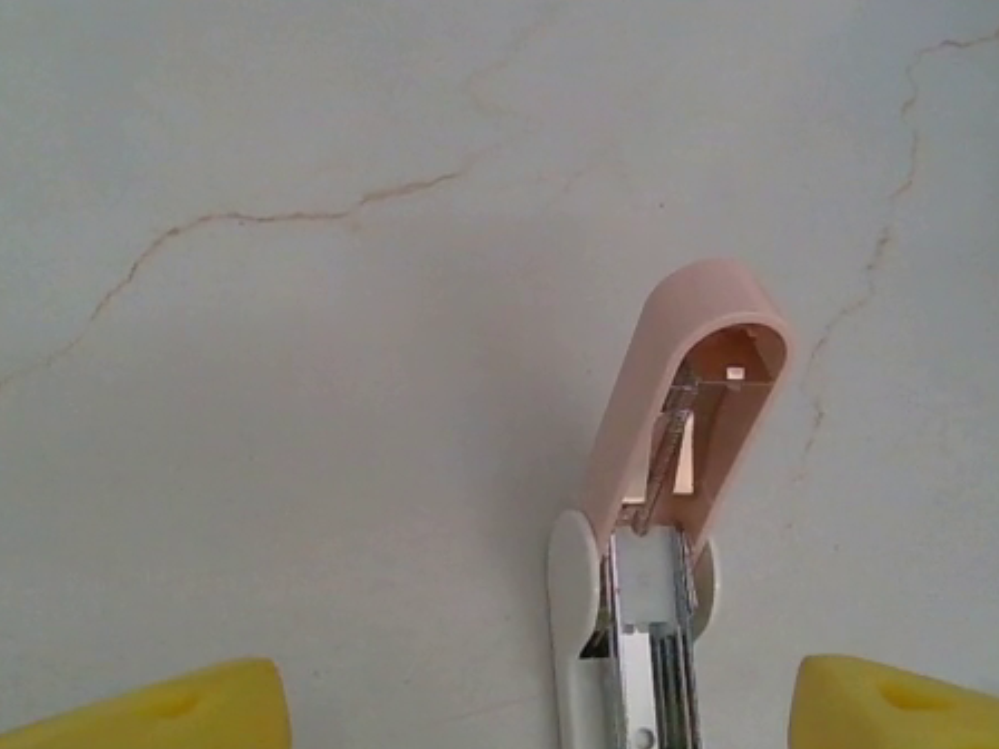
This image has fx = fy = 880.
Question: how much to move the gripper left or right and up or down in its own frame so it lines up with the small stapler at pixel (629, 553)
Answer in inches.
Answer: 0.7 inches to the right; 1.2 inches down

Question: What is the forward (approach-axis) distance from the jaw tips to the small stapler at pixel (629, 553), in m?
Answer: 0.066 metres

